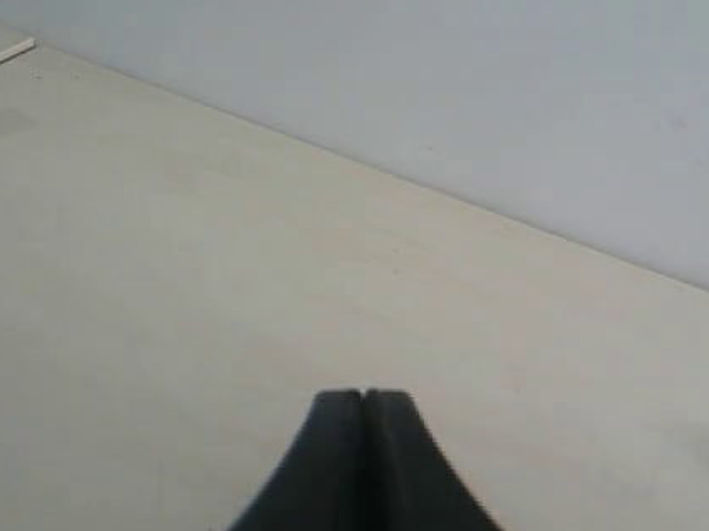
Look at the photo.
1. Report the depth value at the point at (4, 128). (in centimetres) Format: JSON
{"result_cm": 60.5}
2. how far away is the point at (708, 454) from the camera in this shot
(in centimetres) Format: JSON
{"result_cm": 51.4}
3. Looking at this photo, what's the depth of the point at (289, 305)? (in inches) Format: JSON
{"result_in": 20.5}
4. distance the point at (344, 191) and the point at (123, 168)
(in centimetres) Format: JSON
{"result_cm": 17.4}
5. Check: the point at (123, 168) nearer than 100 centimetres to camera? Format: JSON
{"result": true}
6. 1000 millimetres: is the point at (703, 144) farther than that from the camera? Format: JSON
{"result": false}
